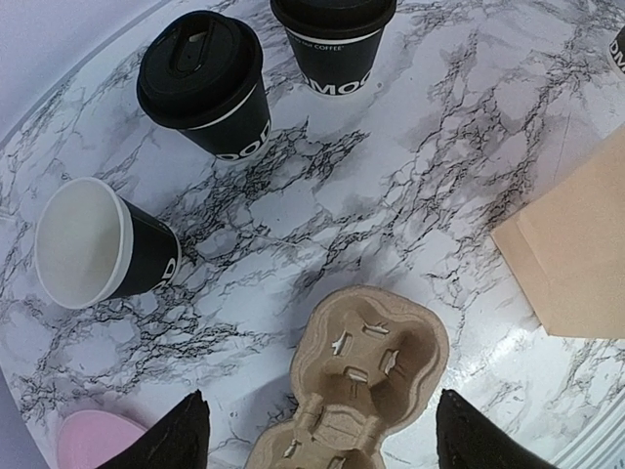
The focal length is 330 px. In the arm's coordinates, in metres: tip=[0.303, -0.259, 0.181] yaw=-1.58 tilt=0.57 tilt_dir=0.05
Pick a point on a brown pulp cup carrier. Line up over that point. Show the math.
Brown pulp cup carrier: pixel (367, 366)
Going straight down, the gripper lands at: (330, 342)
Offset right in the image: about 0.030 m
Offset up in the image: about -0.028 m
Image right, in the arm's axes = (cos(yaw), sin(yaw)) = (cos(-1.58), sin(-1.58)) = (-0.009, -1.000)
Image up, in the arm's axes = (-sin(yaw), cos(yaw)) = (1.000, -0.009)
Move = offset right * image right + offset up * image up = 0.030 * (-0.009, -1.000) + (-0.028) * (1.000, -0.009) = (-0.028, -0.030) m
New position = tip + move = (0.303, -0.259) + (-0.028, -0.030) = (0.275, -0.289) m
Distance to move = sqrt((-0.028)^2 + (-0.030)^2) = 0.041 m
Lined up to begin with (within 0.02 m)? 0.041 >= 0.02, so no
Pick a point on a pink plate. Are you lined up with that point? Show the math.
Pink plate: pixel (94, 435)
Going straight down, the gripper lands at: (330, 342)
Offset right in the image: about -0.246 m
Offset up in the image: about -0.120 m
Image right, in the arm's axes = (cos(yaw), sin(yaw)) = (cos(-1.58), sin(-1.58)) = (-0.009, -1.000)
Image up, in the arm's axes = (-sin(yaw), cos(yaw)) = (1.000, -0.009)
Move = offset right * image right + offset up * image up = -0.246 * (-0.009, -1.000) + (-0.120) * (1.000, -0.009) = (-0.118, 0.247) m
New position = tip + move = (0.303, -0.259) + (-0.118, 0.247) = (0.185, -0.012) m
Distance to move = sqrt((-0.118)^2 + 0.247^2) = 0.274 m
Lined up (within 0.02 m)? 0.274 >= 0.02, so no
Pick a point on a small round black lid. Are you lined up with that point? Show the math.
Small round black lid: pixel (315, 19)
Going straight down, the gripper lands at: (330, 342)
Offset right in the image: about -0.001 m
Offset up in the image: about 0.203 m
Image right, in the arm's axes = (cos(yaw), sin(yaw)) = (cos(-1.58), sin(-1.58)) = (-0.009, -1.000)
Image up, in the arm's axes = (-sin(yaw), cos(yaw)) = (1.000, -0.009)
Move = offset right * image right + offset up * image up = -0.001 * (-0.009, -1.000) + 0.203 * (1.000, -0.009) = (0.203, -0.001) m
New position = tip + move = (0.303, -0.259) + (0.203, -0.001) = (0.506, -0.260) m
Distance to move = sqrt(0.203^2 + (-0.001)^2) = 0.203 m
Lined up (within 0.02 m)? 0.203 >= 0.02, so no
